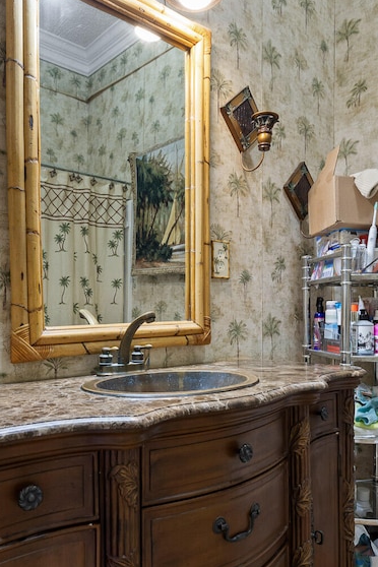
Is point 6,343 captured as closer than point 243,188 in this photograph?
Yes

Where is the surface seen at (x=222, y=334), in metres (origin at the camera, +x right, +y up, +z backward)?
(0.13, -0.20, -1.69)

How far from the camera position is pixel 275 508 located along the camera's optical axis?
1031 millimetres

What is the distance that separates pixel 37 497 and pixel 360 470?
6.18 ft

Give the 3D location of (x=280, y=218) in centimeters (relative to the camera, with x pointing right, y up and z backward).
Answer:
(40, 27, -198)

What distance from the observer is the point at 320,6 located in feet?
7.42

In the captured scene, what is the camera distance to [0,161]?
3.82 ft

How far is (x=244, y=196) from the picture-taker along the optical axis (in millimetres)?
1813

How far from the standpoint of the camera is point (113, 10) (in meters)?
1.42

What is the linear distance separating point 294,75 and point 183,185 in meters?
0.92

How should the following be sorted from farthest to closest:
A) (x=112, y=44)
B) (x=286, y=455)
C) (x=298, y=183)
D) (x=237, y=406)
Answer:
(x=298, y=183) → (x=112, y=44) → (x=286, y=455) → (x=237, y=406)

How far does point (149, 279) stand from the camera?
1.48m

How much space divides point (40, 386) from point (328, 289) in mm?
1521

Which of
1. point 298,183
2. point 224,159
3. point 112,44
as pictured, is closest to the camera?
point 112,44

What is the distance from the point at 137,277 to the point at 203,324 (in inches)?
12.0

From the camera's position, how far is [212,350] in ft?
5.41

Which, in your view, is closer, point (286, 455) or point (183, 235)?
point (286, 455)

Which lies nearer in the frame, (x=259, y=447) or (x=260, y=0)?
(x=259, y=447)

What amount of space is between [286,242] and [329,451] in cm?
98

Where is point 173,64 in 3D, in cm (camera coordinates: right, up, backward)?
(-5, 74, -159)

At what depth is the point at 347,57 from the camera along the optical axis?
2.31 m

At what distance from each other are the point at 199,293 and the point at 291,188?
753 mm

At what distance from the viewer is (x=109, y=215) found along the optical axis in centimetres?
139
